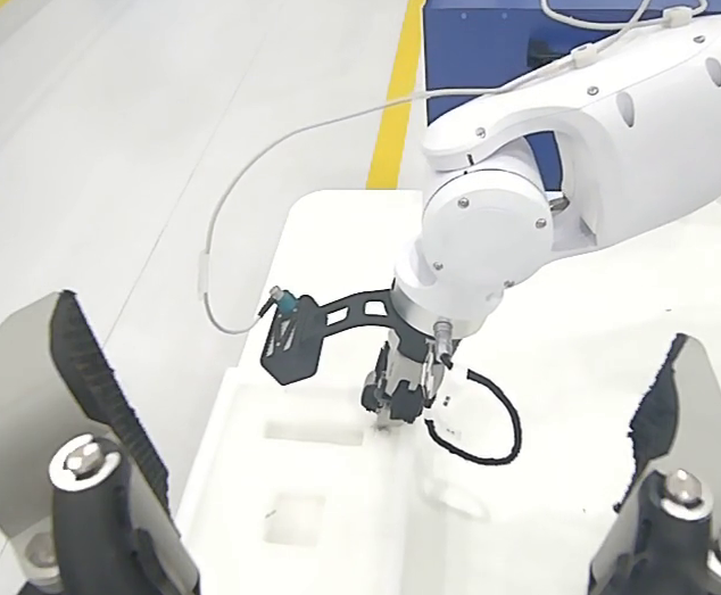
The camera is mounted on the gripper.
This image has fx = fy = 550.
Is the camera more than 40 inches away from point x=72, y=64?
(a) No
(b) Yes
(b) Yes
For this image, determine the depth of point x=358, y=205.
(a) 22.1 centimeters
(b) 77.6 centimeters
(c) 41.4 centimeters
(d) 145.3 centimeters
(b) 77.6 centimeters
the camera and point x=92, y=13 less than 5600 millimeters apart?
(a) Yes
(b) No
(a) Yes
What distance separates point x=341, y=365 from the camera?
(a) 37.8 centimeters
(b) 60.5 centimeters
(b) 60.5 centimeters
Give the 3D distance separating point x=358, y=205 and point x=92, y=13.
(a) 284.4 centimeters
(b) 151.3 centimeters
(a) 284.4 centimeters
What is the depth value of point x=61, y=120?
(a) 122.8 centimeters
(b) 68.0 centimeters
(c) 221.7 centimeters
(c) 221.7 centimeters
